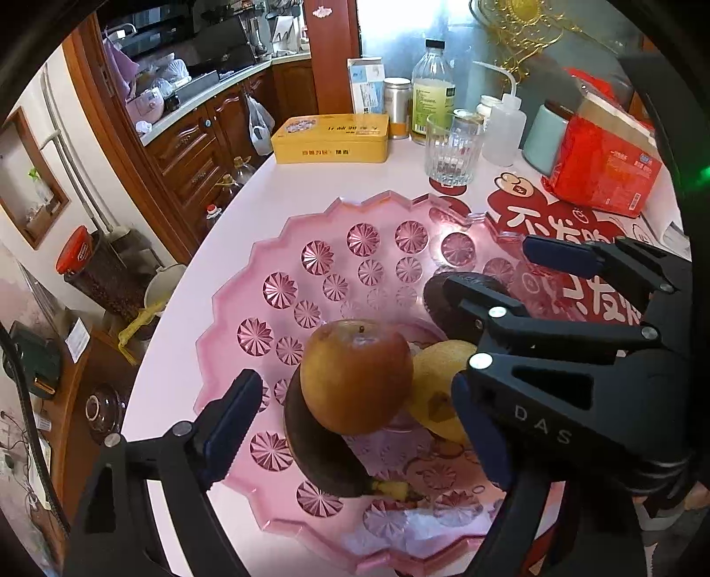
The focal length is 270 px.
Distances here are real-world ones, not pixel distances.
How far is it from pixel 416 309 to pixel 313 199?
202 millimetres

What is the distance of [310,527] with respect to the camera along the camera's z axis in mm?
109

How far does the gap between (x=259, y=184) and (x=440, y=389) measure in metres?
0.374

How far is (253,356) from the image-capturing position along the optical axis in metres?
0.185

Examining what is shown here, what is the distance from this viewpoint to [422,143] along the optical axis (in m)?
0.404

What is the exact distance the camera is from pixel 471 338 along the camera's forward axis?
169mm

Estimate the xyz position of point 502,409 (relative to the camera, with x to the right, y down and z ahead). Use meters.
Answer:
(0.047, 0.034, 0.072)

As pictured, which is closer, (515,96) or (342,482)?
(342,482)

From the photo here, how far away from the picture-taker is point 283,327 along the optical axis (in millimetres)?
209

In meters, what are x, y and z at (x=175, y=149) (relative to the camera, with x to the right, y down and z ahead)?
(-0.764, -0.651, 0.855)

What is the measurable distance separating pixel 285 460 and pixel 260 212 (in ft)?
0.975

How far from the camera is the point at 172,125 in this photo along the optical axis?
0.779 meters

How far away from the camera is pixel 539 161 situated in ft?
1.174

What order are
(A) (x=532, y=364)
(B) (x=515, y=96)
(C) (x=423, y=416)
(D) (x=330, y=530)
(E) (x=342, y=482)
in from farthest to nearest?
(B) (x=515, y=96)
(C) (x=423, y=416)
(E) (x=342, y=482)
(D) (x=330, y=530)
(A) (x=532, y=364)

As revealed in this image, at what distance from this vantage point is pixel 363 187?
345mm

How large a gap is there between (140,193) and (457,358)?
1.089 m

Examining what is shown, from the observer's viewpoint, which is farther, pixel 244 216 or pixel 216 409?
pixel 244 216
